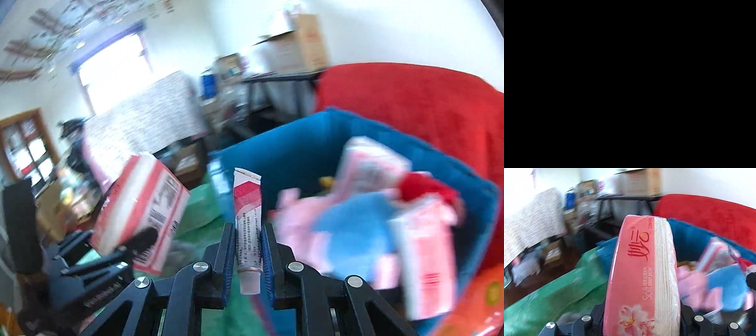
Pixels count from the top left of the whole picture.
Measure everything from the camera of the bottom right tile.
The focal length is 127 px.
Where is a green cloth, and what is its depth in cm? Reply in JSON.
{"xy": [546, 308], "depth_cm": 50.6}
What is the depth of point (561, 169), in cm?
173.4
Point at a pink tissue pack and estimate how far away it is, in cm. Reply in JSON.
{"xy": [642, 279], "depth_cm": 9.4}
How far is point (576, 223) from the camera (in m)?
1.646
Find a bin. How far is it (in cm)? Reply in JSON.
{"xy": [693, 234], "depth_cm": 54.4}
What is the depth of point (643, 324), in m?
0.078
